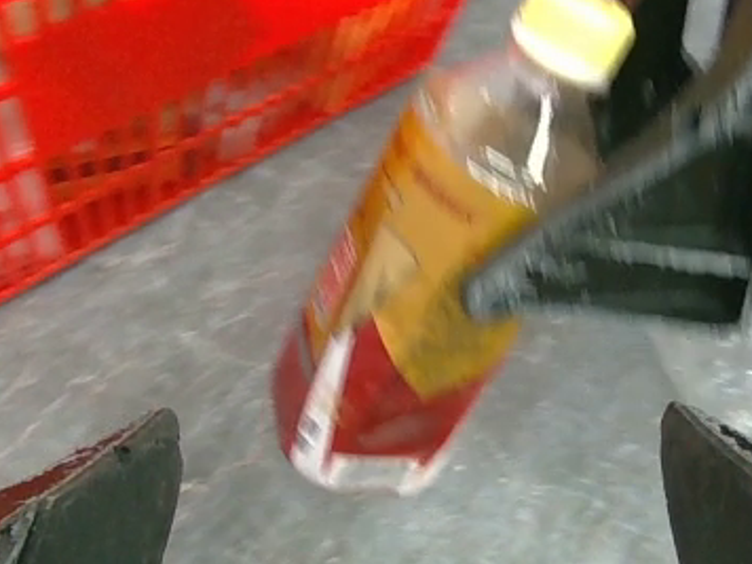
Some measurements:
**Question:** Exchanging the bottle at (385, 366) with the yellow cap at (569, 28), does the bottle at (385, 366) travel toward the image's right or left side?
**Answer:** right

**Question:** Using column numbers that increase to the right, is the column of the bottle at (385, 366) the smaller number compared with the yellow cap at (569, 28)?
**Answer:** yes

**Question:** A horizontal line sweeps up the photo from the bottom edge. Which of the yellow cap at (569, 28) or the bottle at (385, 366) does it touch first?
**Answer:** the bottle

